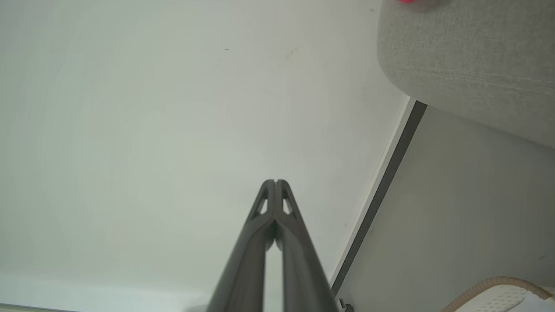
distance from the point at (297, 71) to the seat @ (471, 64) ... 17.2in
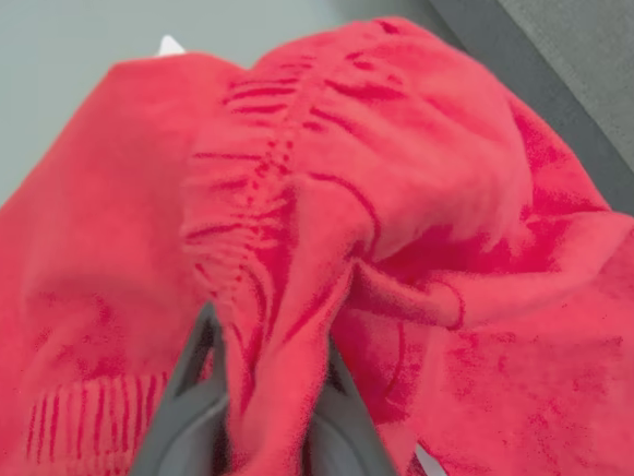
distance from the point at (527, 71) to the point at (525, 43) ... 0.8in
